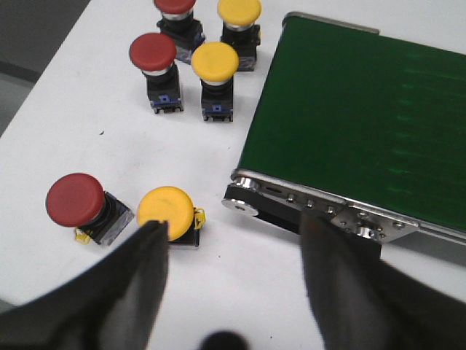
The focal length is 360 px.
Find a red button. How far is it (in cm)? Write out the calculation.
Pixel: (75, 200)
Edges: (56, 181), (93, 218)
Size in the image = sqrt((93 - 56)^2 + (218 - 181)^2) = 52 px
Real size ≈ 3.8 cm
Distance from the camera = focal length * real size / size in the image = 360 * 3.8 / 52 = 26.3 cm
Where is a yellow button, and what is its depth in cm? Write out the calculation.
Pixel: (215, 60)
Edges: (191, 61), (238, 61)
Size in the image = 238 - 191 = 47 px
Real size ≈ 3.7 cm
Distance from the camera = focal length * real size / size in the image = 360 * 3.7 / 47 = 28.3 cm
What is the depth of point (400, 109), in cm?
27.5
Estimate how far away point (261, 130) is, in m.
0.269
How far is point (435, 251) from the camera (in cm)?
30.2
